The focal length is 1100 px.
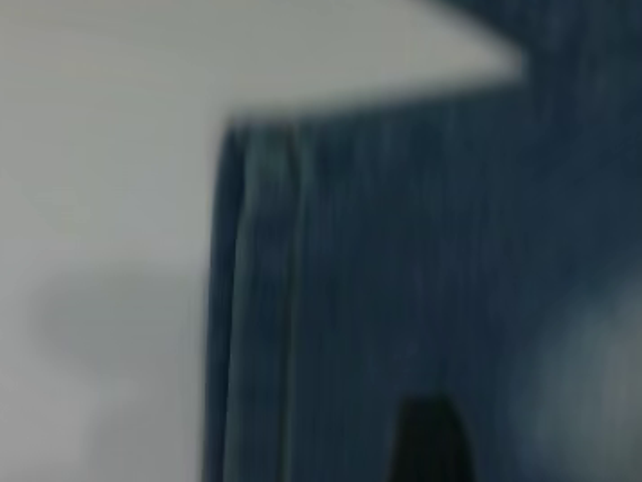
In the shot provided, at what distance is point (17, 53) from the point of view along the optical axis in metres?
0.346

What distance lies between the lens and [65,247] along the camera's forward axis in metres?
0.331

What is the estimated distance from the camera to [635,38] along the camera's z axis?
359mm

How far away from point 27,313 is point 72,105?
68mm

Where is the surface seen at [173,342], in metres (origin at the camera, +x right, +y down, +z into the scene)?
(-0.044, 0.030, 0.326)

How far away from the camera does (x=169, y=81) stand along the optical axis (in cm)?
34.9

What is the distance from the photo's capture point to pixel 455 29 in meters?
0.361

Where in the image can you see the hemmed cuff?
(254, 373)

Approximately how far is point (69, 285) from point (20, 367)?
0.092 ft

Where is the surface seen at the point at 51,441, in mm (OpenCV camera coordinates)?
(-76, 57, 312)

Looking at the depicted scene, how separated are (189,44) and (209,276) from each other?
0.254 ft

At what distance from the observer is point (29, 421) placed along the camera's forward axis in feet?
1.027

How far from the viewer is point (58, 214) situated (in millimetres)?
334

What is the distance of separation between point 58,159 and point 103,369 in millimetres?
68

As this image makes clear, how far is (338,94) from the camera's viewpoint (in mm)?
353
